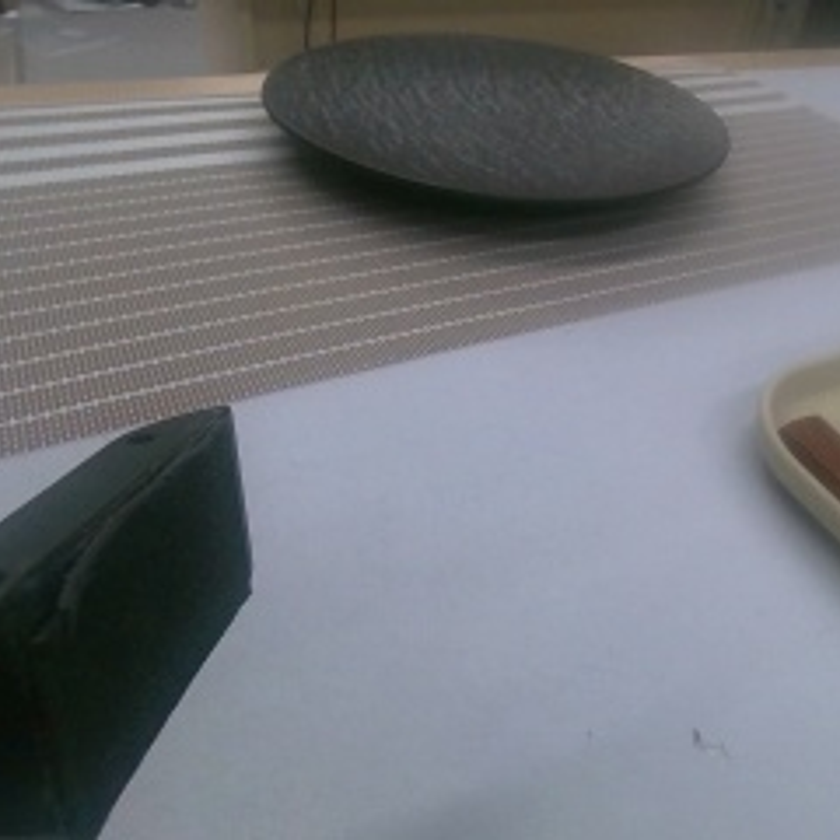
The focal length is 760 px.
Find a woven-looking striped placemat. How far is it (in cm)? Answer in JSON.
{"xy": [166, 278], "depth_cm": 24.4}
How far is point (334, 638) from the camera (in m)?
0.156
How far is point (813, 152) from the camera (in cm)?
40.9
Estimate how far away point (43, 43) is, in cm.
204.6
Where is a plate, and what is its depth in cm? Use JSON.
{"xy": [470, 113], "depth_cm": 36.7}
